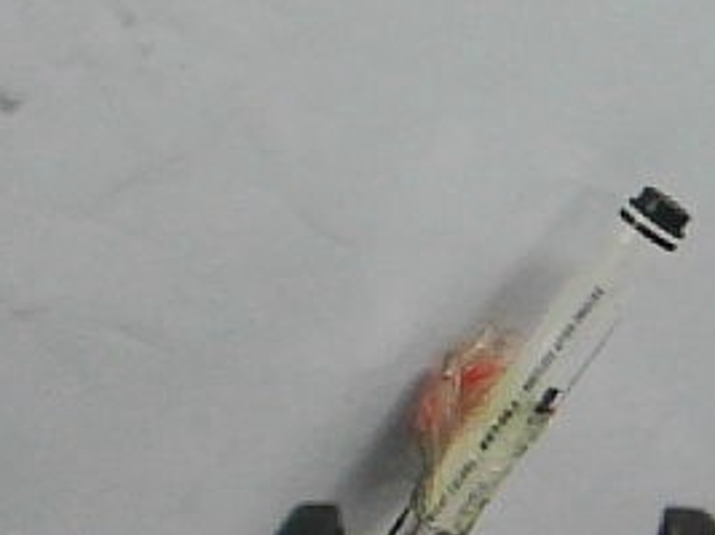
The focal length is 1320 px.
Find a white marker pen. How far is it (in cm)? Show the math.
Position in the image: (456, 490)
Opposite edges: (498, 380), (549, 418)
Span in pixels = sqrt((549 - 498)^2 + (418 - 380)^2) = 64 px
True span ≈ 1.5 cm
Distance = focal length * true span / span in pixels = 1320 * 1.5 / 64 = 30.9 cm
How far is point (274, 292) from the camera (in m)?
0.29
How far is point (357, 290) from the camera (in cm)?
29.6
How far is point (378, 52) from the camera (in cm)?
27.0
